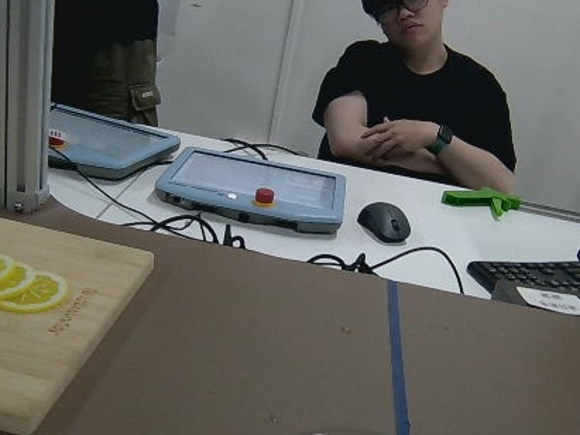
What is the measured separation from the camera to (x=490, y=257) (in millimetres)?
1038

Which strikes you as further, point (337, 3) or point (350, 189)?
point (337, 3)

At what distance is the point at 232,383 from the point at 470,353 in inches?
8.86

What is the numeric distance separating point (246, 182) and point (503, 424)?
669 mm

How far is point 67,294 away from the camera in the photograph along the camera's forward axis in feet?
1.68

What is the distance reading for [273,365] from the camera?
1.671 ft

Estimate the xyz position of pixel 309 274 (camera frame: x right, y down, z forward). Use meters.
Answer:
(0.020, 0.058, 0.657)

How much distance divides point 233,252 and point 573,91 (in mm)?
2158

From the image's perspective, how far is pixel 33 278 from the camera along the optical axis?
51.0cm

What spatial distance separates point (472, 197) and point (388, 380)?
0.80m

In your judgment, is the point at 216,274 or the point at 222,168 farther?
the point at 222,168

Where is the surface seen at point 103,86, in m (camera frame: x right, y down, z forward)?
(-0.458, -0.321, 1.609)

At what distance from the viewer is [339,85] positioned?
5.356 feet

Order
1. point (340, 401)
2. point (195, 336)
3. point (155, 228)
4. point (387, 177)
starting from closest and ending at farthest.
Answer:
point (340, 401) → point (195, 336) → point (155, 228) → point (387, 177)

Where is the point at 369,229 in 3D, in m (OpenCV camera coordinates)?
(0.126, 0.019, 1.045)

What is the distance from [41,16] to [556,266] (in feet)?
2.65

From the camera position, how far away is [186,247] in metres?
0.66

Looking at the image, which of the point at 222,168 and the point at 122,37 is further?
the point at 122,37

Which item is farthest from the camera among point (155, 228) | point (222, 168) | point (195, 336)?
point (222, 168)

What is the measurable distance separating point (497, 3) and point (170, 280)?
2120 mm

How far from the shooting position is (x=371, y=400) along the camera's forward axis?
19.30 inches

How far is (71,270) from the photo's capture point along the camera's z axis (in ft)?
1.80

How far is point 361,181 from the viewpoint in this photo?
126.6 centimetres
